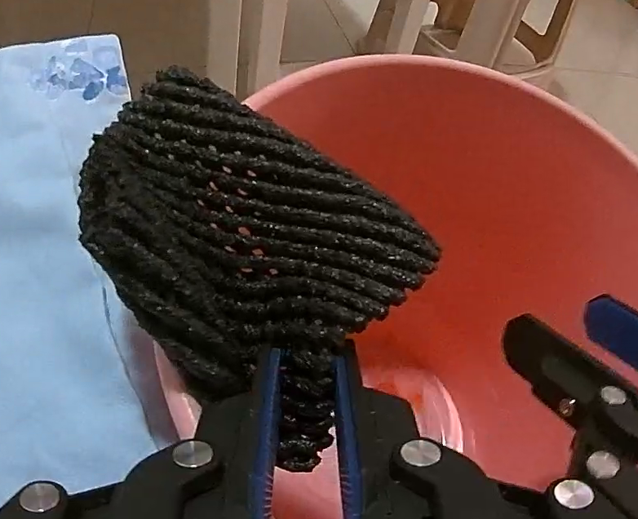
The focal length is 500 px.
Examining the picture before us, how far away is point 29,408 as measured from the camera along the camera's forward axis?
0.431ft

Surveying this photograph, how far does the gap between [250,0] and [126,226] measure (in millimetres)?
612

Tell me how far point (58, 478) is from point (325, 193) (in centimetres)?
11.2

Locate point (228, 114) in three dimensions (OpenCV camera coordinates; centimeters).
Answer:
(-2.3, -3.7, 12.3)

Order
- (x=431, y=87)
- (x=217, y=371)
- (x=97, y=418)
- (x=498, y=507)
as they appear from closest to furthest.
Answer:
(x=498, y=507)
(x=217, y=371)
(x=97, y=418)
(x=431, y=87)

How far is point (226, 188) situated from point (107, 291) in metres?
0.064

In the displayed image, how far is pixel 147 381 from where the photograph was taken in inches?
5.46

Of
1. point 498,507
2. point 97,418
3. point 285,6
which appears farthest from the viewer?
point 285,6

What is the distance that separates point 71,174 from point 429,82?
15.3 centimetres

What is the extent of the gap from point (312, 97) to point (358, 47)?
3.229 feet

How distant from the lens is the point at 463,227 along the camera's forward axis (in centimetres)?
25.1

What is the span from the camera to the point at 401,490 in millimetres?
74

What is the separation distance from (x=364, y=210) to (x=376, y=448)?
2.41 inches

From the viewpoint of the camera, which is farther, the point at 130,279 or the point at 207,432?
the point at 130,279

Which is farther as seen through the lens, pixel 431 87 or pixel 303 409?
pixel 431 87

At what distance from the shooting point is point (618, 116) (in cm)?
117.9

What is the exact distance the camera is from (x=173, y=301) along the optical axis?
4.37 inches

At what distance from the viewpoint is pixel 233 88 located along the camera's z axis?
2.205 ft

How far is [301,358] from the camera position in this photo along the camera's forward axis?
11.3cm

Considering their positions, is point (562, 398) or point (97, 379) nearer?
point (562, 398)

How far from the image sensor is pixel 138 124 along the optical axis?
120 mm

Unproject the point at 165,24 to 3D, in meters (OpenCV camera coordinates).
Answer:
(-0.356, -0.543, 1.035)

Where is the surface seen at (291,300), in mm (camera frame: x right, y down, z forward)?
(-6, 9, 113)
